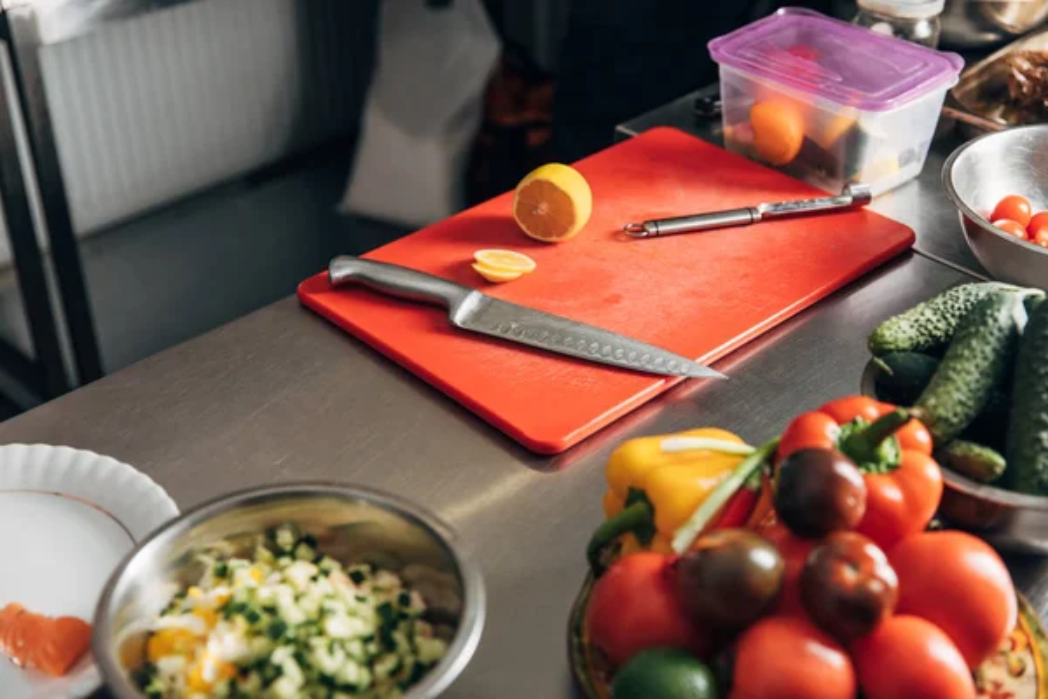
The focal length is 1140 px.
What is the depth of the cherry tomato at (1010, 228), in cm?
115.8
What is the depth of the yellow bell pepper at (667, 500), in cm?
71.2
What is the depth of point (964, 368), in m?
0.801
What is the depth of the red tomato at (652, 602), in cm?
63.4
